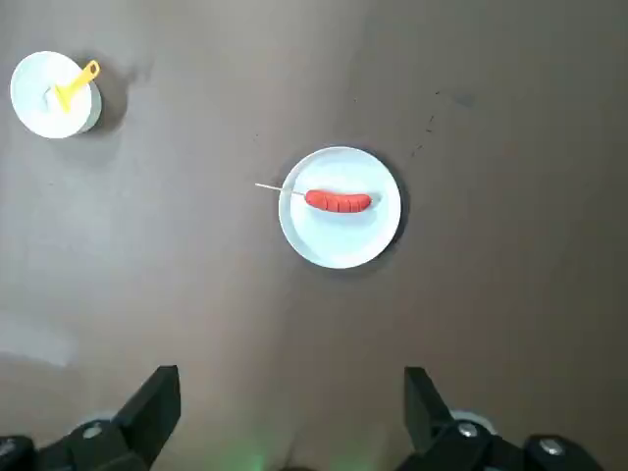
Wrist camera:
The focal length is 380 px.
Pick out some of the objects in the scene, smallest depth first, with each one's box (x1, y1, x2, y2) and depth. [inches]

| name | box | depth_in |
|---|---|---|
| white bowl | [10, 51, 102, 138] | 21.8 |
| yellow brush | [52, 60, 100, 113] | 21.9 |
| red sausage on stick | [255, 183, 372, 213] | 22.0 |
| white plate | [279, 147, 401, 269] | 23.5 |

